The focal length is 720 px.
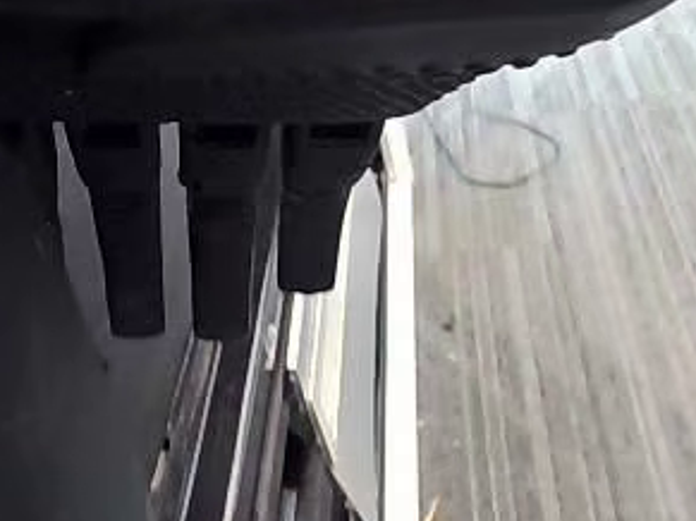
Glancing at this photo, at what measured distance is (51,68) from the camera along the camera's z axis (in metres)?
0.06

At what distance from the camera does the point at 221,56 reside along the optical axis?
0.06m

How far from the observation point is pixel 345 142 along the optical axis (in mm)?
119

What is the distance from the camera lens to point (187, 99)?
0.07 meters

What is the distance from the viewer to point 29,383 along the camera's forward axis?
0.188ft

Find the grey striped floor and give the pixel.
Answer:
(682, 314)

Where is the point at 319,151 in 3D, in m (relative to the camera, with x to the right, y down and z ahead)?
(-0.005, -0.018, 0.122)

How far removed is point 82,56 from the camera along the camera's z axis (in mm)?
57

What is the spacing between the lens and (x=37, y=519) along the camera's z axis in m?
0.06

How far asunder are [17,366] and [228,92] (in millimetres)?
31

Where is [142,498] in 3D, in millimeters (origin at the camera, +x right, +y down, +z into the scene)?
(-23, 27, 81)

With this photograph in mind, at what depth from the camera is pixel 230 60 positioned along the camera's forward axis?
62 millimetres
